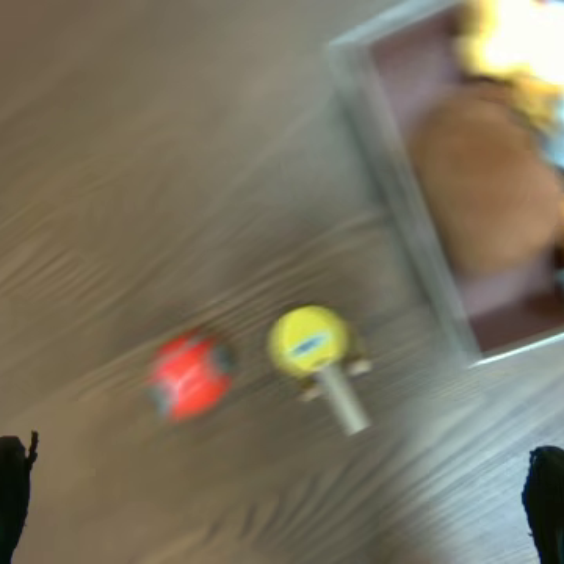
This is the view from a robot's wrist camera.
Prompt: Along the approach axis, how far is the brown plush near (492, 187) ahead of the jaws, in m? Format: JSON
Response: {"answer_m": 0.204}

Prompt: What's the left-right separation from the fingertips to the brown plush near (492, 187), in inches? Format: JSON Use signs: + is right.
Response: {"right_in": 4.6}

